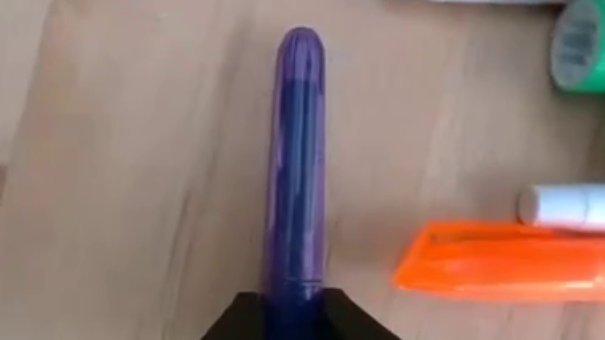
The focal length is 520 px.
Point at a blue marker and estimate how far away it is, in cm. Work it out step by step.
Pixel: (294, 220)
Endpoints: (265, 250), (323, 250)
Size in the image = 323 - 265 = 58 px
Physical size ≈ 1.0 cm
Distance = focal length * physical size / size in the image = 520 * 1.0 / 58 = 9.0 cm
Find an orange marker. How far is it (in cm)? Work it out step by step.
Pixel: (487, 262)
Endpoints: (569, 299), (572, 233)
Size in the image = sqrt((572 - 569)^2 + (299 - 233)^2) = 66 px
Physical size ≈ 1.1 cm
Distance = focal length * physical size / size in the image = 520 * 1.1 / 66 = 8.7 cm
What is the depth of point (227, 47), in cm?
9.2
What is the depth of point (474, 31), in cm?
9.0
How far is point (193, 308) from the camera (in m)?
0.095
